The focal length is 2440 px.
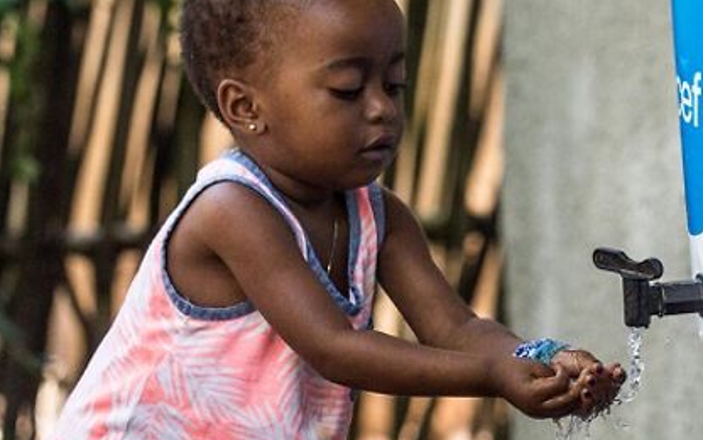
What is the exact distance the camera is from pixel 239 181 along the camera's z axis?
2730 mm

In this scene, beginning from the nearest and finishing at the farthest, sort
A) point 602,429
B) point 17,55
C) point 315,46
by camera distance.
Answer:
point 315,46 → point 602,429 → point 17,55

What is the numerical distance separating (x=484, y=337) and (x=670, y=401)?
1.50 metres

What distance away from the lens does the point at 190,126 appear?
538cm

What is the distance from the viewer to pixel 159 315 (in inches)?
111

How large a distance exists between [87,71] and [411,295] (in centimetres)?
280

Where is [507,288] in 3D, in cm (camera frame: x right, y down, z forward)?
(32, 14, 498)

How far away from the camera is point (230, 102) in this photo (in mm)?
2794

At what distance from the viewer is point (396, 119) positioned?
272 cm

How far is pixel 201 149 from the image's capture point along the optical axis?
17.9 feet

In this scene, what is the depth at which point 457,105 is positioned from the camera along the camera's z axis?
5304 mm

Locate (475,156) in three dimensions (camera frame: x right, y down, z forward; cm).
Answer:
(27, -14, 536)

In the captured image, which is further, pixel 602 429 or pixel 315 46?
pixel 602 429

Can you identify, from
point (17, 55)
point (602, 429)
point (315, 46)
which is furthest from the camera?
point (17, 55)

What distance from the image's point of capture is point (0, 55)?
18.2 feet

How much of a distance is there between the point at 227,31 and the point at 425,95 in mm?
2575

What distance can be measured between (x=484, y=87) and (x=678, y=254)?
4.20 ft

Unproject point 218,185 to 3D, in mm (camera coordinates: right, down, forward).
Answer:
(-148, -38, 2741)

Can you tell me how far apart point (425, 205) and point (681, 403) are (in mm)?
1346

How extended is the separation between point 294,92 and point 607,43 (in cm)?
187

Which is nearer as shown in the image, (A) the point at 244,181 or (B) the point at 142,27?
(A) the point at 244,181

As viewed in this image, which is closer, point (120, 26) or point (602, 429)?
point (602, 429)

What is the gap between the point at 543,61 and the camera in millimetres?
4810
